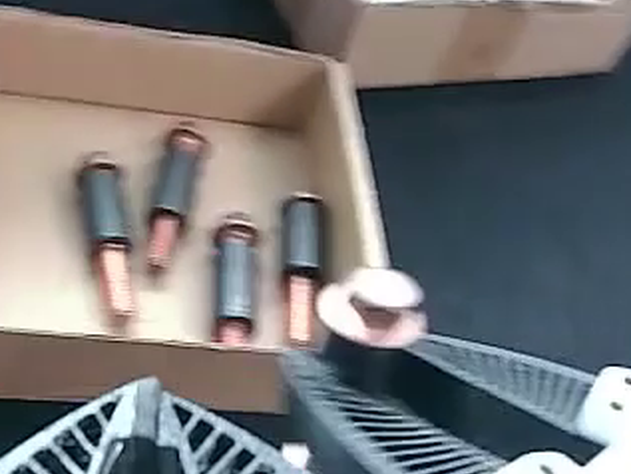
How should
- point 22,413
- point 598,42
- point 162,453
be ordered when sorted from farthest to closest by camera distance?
point 598,42 → point 22,413 → point 162,453

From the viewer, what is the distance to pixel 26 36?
0.365 m

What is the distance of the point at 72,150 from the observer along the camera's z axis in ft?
1.215

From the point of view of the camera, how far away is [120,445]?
11.1 centimetres

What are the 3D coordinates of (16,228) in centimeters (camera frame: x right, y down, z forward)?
(-11.3, -0.3, 33.3)

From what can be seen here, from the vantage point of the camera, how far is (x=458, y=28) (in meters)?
0.445

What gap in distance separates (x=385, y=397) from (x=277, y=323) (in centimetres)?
14.8

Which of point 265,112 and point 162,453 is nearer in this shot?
point 162,453

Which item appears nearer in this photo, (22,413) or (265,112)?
(22,413)

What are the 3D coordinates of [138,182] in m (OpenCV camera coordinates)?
(-0.073, -0.023, 0.369)

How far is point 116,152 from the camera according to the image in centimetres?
37.7

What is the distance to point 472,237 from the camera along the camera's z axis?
39.2 cm

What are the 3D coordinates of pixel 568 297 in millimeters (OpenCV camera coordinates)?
(104, 25, 386)

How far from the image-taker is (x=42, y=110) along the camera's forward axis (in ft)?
1.252

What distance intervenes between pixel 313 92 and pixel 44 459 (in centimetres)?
32.1

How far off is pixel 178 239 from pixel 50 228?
5.0 centimetres

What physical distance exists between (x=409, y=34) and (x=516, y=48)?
7.0cm

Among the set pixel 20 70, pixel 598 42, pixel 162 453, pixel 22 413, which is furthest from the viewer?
pixel 598 42

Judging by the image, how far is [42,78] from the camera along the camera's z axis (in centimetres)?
38.0

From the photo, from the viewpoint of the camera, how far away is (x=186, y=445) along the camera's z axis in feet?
0.369

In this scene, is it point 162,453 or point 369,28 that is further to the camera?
point 369,28

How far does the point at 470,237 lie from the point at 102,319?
162mm

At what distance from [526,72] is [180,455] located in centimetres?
41.9
